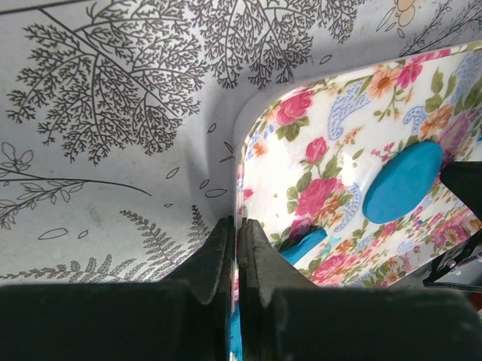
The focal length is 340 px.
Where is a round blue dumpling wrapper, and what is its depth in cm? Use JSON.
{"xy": [402, 183], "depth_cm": 20.1}
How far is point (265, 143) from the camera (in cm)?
13.0
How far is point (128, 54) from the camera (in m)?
0.089
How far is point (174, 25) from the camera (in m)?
0.090
